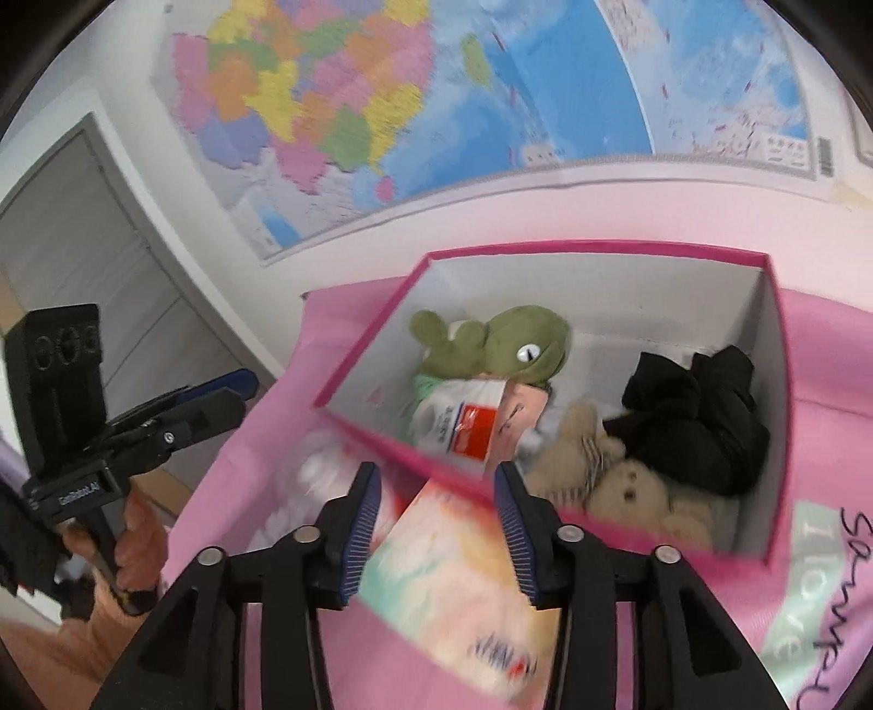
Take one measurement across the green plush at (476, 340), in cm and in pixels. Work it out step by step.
Physical size ≈ 12.0 cm
Endpoints: (413, 336), (567, 348)
Size in the image = √((567 − 413)² + (348 − 336)²) = 154 px
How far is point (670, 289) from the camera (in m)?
0.18
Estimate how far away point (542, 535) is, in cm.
7.6
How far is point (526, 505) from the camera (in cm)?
8.8
